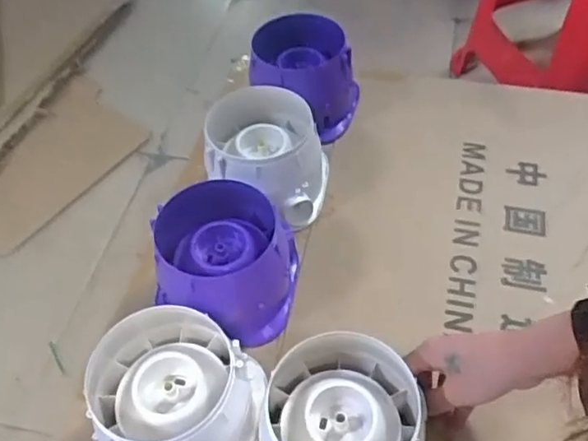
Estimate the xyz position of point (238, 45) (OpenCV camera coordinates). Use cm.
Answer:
(-14.4, -45.1, 154.1)

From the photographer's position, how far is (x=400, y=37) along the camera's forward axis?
138.6 cm

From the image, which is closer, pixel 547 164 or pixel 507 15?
pixel 547 164

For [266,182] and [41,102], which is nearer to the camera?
[266,182]

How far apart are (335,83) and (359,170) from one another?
135 mm

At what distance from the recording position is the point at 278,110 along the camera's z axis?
2.251ft

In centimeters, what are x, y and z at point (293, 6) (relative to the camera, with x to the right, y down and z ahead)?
(-0.2, -54.4, 151.7)

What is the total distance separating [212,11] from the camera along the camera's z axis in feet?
4.88

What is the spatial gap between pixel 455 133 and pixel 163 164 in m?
0.56

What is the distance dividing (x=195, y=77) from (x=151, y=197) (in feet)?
2.04

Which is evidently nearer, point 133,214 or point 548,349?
point 548,349

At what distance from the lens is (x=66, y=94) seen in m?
1.23

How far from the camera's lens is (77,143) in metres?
1.12

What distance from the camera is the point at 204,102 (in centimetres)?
119.9

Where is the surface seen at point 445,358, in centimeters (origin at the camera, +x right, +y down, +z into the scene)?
(11.7, 10.6, 46.1)

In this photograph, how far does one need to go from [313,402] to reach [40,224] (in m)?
0.73

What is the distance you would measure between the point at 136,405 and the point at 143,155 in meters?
0.70

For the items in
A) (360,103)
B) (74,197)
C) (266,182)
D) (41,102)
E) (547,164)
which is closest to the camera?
(266,182)

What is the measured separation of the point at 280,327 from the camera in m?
0.59

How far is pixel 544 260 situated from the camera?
24.44 inches

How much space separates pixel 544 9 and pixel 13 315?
1.17m

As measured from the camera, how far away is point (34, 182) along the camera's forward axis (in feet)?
3.53

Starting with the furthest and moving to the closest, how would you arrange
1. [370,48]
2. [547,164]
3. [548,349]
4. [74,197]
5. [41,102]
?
[370,48] > [41,102] > [74,197] > [547,164] > [548,349]
